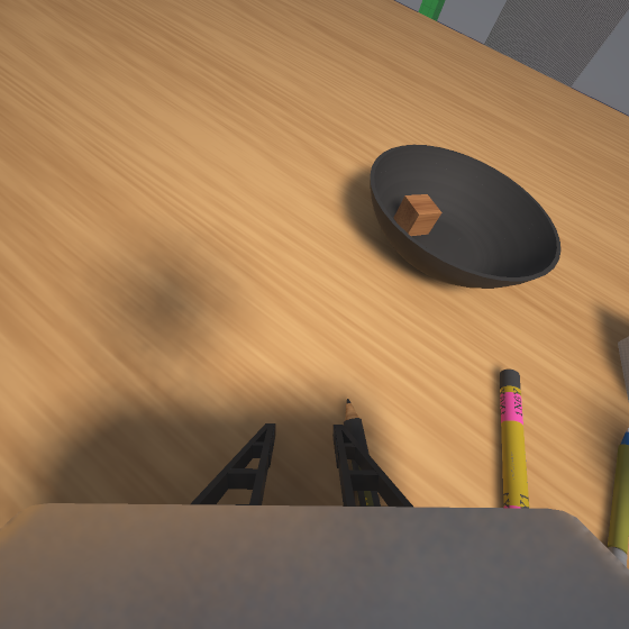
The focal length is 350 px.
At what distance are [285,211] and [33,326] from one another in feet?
0.549

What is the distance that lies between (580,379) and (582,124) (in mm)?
502

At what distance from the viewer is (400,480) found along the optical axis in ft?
0.548

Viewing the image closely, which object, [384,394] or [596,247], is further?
[596,247]

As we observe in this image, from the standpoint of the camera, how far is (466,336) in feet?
0.752

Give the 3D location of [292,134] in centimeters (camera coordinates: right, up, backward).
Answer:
(-2.0, 16.7, -32.4)

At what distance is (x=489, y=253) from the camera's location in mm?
275

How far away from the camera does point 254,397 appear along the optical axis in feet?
0.570

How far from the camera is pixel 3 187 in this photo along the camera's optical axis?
0.699 ft

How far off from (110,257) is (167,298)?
0.043 meters

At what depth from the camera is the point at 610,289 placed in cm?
29.7

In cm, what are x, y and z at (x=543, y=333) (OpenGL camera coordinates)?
(16.2, -1.3, -24.8)

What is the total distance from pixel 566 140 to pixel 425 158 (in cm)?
33.5

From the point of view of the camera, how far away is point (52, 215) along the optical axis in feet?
0.686

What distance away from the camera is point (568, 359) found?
9.38 inches

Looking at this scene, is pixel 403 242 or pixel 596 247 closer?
pixel 403 242

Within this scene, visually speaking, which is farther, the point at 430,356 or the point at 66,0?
the point at 66,0
